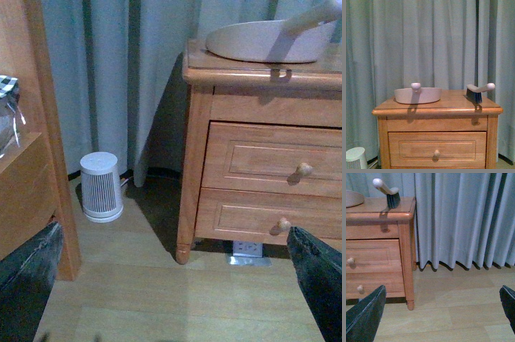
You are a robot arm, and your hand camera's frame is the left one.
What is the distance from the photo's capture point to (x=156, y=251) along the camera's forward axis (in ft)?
2.607

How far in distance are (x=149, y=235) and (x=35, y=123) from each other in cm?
50.0

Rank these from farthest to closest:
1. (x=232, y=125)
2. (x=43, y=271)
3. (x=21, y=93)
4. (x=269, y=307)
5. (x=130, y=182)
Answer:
1. (x=130, y=182)
2. (x=269, y=307)
3. (x=232, y=125)
4. (x=21, y=93)
5. (x=43, y=271)

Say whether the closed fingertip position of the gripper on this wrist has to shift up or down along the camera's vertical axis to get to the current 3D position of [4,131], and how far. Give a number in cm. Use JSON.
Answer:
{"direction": "up", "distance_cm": 8.0}

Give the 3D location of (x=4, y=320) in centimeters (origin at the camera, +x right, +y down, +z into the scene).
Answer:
(-4.0, 3.6, 6.4)

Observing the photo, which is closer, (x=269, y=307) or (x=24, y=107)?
(x=24, y=107)

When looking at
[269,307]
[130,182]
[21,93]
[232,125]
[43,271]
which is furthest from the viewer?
[130,182]

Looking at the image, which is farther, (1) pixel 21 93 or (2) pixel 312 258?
(1) pixel 21 93

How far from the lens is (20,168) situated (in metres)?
0.402

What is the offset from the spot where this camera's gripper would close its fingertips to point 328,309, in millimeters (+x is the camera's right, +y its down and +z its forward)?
(44, 17, -18)

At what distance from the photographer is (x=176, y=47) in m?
0.808

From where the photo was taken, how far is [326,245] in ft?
0.303

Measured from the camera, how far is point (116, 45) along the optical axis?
0.780 metres

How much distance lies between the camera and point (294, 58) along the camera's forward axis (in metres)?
0.517

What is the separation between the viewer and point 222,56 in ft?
1.861

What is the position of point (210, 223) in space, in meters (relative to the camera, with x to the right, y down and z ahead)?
(0.089, 0.122, 0.668)

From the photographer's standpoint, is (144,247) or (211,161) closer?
(211,161)

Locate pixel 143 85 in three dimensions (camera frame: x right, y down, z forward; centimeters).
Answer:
(-8.3, -24.8, 82.8)

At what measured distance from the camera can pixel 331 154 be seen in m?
0.562

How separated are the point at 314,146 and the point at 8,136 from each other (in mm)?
533

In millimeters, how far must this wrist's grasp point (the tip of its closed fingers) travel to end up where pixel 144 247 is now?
735

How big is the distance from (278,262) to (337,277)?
771mm

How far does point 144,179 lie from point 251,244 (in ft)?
1.364

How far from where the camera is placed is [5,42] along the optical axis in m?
0.394

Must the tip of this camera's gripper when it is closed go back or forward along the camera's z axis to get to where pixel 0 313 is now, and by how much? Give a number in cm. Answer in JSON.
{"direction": "back", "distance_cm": 3.9}

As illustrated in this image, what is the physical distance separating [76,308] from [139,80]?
627 millimetres

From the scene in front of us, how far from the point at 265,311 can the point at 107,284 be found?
37.9cm
